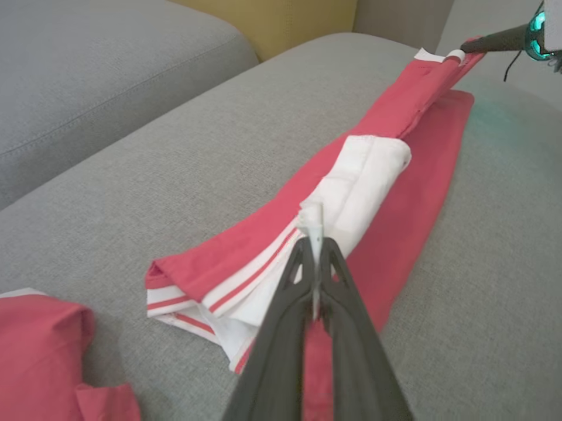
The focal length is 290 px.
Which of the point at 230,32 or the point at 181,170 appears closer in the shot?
the point at 181,170

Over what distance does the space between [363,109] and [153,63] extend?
0.377 meters

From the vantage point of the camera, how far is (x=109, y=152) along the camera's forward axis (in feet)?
1.095

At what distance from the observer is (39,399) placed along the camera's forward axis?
5.71 inches

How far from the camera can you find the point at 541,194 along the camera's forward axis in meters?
0.292

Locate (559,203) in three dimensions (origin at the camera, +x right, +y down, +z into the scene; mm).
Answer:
(320, -10, 288)

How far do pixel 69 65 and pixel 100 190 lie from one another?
32.7cm

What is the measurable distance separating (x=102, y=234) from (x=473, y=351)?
30.3 centimetres

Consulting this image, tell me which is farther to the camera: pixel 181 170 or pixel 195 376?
pixel 181 170

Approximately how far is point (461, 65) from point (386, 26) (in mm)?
554

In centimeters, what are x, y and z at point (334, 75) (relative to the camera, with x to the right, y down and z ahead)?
(8.1, -20.4, 43.0)

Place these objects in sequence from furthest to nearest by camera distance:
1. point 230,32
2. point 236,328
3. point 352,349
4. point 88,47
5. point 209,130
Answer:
point 230,32 → point 88,47 → point 209,130 → point 236,328 → point 352,349

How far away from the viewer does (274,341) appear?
63mm

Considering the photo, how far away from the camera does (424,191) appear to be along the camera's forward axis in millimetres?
268

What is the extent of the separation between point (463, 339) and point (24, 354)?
27.6 cm

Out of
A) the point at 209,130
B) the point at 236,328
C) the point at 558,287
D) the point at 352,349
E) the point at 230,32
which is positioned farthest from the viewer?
the point at 230,32

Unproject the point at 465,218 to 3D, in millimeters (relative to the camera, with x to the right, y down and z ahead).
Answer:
(180, 7, 259)

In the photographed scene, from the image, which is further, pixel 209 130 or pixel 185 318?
pixel 209 130

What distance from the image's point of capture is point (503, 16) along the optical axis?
761 mm

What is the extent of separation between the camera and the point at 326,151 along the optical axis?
27.8 centimetres

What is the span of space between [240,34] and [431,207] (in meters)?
0.619

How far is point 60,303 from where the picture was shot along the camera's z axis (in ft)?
0.604

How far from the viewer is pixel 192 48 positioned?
0.569 m
